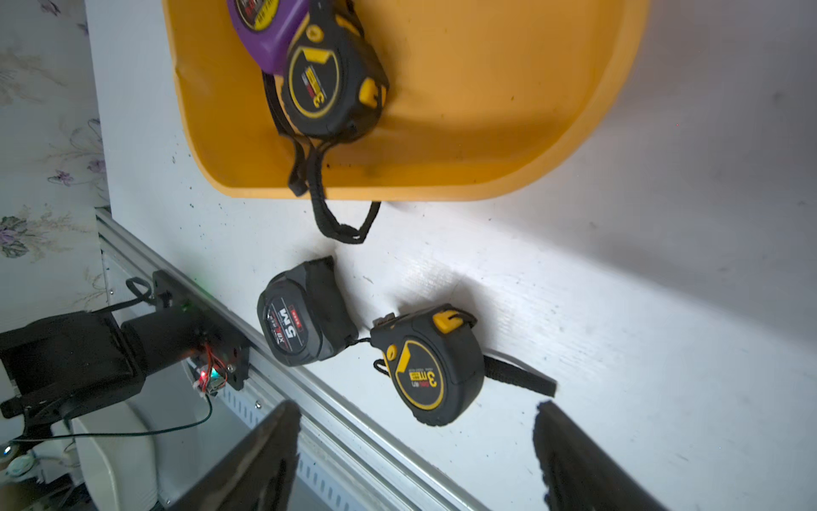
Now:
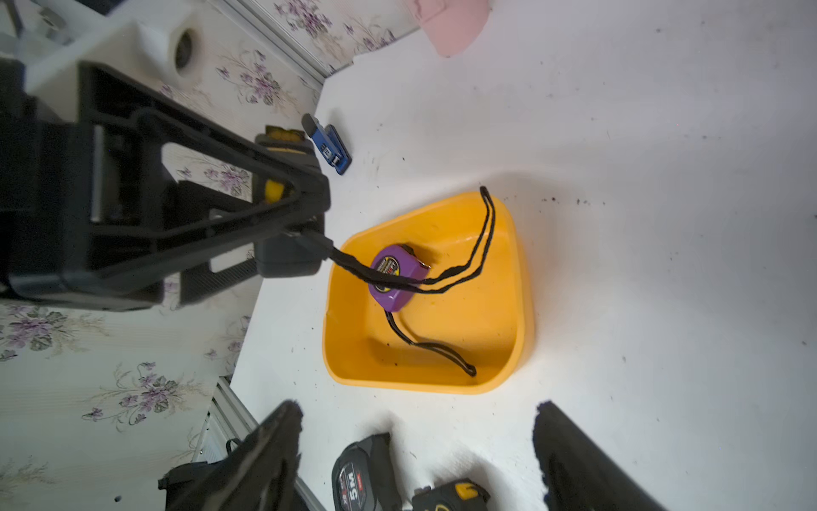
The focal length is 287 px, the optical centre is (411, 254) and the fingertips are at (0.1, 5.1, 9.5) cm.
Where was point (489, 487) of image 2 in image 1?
[475, 310]
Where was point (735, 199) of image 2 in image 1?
out of view
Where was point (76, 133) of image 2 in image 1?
out of view
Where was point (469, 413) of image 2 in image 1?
[450, 222]
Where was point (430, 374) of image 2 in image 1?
[386, 174]
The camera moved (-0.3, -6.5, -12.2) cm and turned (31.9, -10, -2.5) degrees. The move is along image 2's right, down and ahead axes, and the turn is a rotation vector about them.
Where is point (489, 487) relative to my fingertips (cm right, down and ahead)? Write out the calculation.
Same point in image 1: (475, 310)
Lens distortion: small
Corrected for the turn = (475, 310) rotated by (-31.9, 10, 2.5) degrees = (558, 541)
Shift in x = 558 − 489 = 69 px
Pixels from centre = 558 − 411 = 147 px
Depth = (focal length × move right − pixels from centre × move ahead) ÷ shift = (287 × (-0.3) − 147 × (-12.2)) ÷ 69 = (-86.1 − (-1793.4)) ÷ 69 = 1707.3 ÷ 69 = 24.7 cm
Right of the camera ≈ 6.7 cm
Down from the camera ≈ 18.8 cm
Offset = (right, down, depth) − fingertips = (6.7, 18.8, 24.7) − (0.1, 5.1, 9.5) = (6.6, 13.7, 15.2) cm
Would the fingertips close on that exact spot? no
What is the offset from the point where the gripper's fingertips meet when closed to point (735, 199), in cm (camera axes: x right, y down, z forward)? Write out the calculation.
Same point in image 1: out of view, so can't triangulate
Estimated depth ≈ 20.4 cm
Right of the camera ≈ 23.2 cm
Down from the camera ≈ -3.6 cm
Offset = (right, down, depth) − fingertips = (23.2, -3.6, 20.4) − (0.1, 5.1, 9.5) = (23.1, -8.7, 10.9) cm
Would the fingertips close on that exact spot? no
